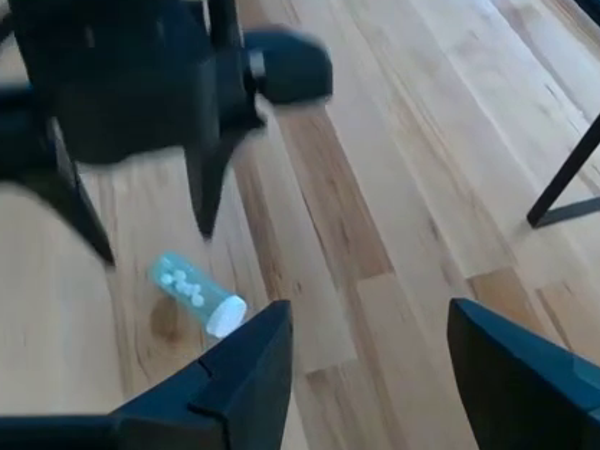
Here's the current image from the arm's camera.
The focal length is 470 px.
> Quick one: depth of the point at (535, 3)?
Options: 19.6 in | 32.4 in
19.6 in
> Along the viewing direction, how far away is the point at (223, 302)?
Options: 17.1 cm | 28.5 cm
28.5 cm
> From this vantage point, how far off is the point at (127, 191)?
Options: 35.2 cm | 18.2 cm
35.2 cm
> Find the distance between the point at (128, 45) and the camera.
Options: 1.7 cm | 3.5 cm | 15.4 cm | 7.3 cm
15.4 cm
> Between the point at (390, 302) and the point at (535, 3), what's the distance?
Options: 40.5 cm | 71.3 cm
40.5 cm
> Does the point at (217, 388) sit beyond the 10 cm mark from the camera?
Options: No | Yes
No
